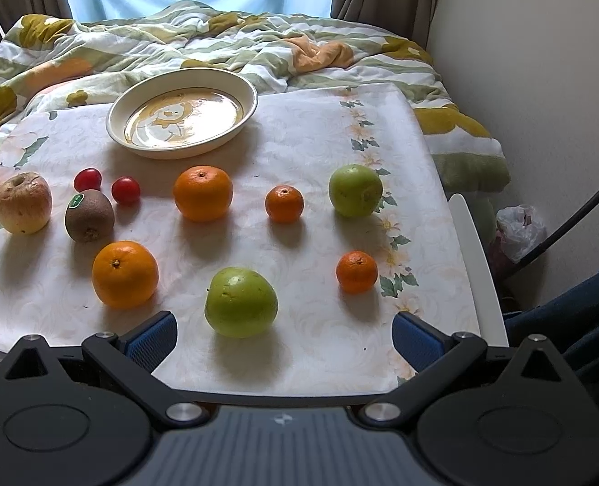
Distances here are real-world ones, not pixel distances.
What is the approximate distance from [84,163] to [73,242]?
0.124 m

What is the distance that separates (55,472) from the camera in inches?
1.28

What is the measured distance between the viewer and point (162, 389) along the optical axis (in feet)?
0.208

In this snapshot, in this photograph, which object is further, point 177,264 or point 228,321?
point 177,264

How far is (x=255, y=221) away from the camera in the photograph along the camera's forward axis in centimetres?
32.5

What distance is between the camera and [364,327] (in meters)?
0.272

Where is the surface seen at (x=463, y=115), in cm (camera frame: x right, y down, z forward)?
(35.5, -26.9, 62.5)

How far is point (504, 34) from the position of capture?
705mm

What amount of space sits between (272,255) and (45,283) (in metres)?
0.228

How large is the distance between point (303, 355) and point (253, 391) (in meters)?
0.048

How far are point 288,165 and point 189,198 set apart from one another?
0.128 meters

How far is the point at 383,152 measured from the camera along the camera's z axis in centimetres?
40.2

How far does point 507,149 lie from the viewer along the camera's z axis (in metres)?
0.809

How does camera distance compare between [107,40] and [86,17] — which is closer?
[107,40]

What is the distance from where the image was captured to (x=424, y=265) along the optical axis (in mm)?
308

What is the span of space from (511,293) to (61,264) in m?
0.995

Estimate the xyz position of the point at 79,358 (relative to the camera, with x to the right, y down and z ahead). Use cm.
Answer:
(-5.9, 3.2, 7.4)

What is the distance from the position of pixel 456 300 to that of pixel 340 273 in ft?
0.374

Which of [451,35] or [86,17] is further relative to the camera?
[86,17]

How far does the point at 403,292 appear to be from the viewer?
0.293 metres

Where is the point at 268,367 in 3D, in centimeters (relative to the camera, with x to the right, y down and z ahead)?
(-2.3, 9.5, 24.6)

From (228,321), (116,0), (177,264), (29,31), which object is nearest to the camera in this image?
(228,321)

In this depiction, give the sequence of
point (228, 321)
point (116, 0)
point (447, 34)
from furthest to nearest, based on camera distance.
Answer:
1. point (116, 0)
2. point (447, 34)
3. point (228, 321)
